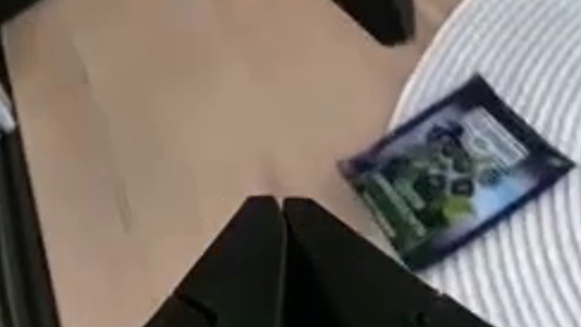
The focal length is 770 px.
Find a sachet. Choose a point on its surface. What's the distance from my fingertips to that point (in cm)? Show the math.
Where the fingertips would meet: at (289, 228), depth ≈ 10.9 cm
Sachet: at (455, 168), depth ≈ 31.9 cm
Forward = object depth - fingertip depth = 31.9 - 10.9 = 21.0 cm
Right of the fingertips ≈ 8.9 cm
Down from the fingertips ≈ 1.1 cm
Distance = √(forward² + right² + down²) = √(21.0² + 8.9² + 1.1²) = 22.8 cm
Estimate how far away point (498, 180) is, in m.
0.307
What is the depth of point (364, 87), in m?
0.371
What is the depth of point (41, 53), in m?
0.516
